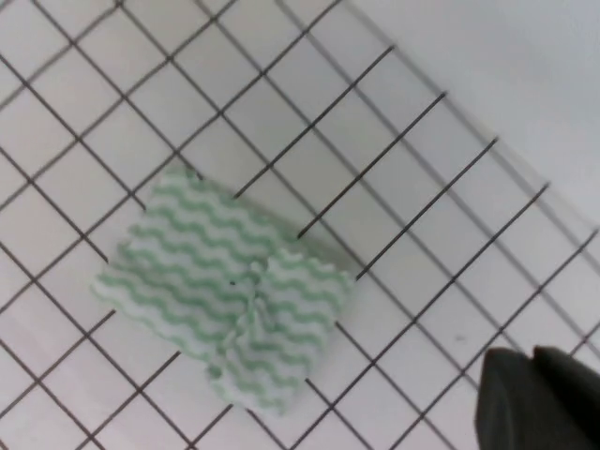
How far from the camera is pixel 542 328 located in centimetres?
39.9

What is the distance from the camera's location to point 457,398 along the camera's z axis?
1.266ft

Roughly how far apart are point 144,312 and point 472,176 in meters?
0.242

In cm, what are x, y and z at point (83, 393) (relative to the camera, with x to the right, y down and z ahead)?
(-13.3, 9.7, 35.6)

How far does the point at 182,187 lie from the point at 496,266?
0.223m

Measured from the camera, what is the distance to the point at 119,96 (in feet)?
1.240

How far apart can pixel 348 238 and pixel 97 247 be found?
165mm

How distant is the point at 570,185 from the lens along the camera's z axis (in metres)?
0.390

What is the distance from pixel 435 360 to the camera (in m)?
0.387

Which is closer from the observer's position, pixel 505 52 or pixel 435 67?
pixel 505 52

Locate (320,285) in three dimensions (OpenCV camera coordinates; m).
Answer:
(0.015, 0.033, 0.382)

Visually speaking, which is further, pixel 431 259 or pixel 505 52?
pixel 431 259

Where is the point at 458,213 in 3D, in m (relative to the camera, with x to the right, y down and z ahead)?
(0.112, -0.017, 0.400)

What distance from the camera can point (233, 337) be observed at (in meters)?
0.368

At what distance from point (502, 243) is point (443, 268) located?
0.046 meters

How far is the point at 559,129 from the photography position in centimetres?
34.8

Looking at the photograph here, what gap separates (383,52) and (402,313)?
18.3 centimetres

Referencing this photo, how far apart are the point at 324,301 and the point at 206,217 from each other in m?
0.097

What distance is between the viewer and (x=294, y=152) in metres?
0.390

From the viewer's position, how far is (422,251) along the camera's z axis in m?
0.394
